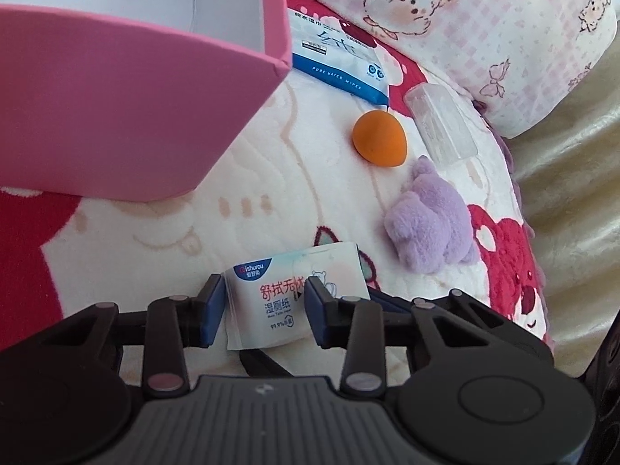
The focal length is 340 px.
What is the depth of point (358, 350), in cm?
7.3
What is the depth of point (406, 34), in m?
0.345
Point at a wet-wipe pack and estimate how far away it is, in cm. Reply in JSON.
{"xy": [265, 314], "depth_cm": 15.0}
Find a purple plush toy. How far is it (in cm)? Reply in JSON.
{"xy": [429, 227], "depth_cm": 21.1}
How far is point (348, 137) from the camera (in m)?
0.253
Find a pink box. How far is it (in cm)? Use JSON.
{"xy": [117, 55], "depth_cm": 7.0}
